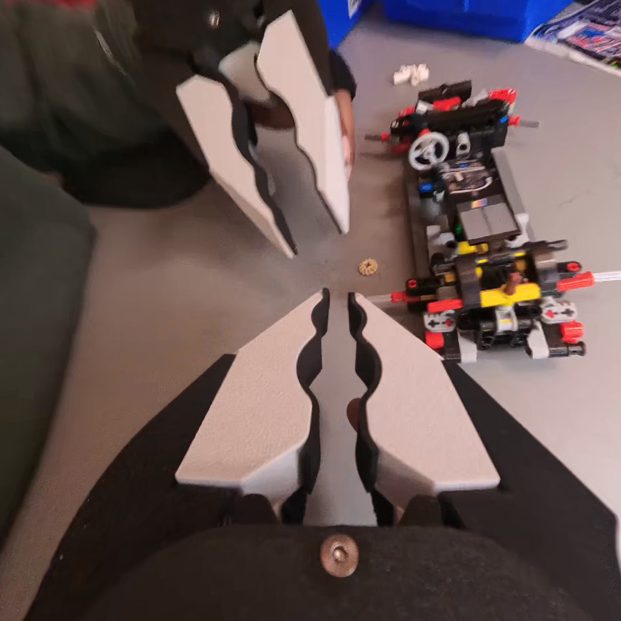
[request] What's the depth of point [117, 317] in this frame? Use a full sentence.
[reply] Looking through the camera, point [117, 317] is about 270 mm away.
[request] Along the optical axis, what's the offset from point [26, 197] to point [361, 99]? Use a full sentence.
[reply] The additional distance from the camera to point [361, 99], beyond point [26, 197], is 67 mm.
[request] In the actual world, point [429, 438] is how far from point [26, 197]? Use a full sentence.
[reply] Point [429, 438] and point [26, 197] are 333 mm apart.
